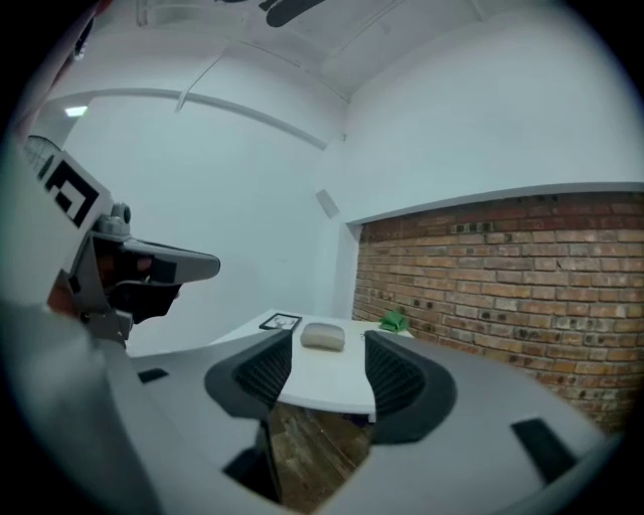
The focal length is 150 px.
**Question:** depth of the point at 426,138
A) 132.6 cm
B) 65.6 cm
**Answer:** B) 65.6 cm

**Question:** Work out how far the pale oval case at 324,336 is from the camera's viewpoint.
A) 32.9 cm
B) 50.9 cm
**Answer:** B) 50.9 cm

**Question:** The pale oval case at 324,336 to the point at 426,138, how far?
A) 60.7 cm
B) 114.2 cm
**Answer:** B) 114.2 cm

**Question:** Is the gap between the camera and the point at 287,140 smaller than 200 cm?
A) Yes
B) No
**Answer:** A) Yes

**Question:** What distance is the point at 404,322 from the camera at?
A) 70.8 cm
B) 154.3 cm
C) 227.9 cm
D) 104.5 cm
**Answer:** A) 70.8 cm

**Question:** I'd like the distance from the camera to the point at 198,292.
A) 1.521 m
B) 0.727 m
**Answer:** B) 0.727 m

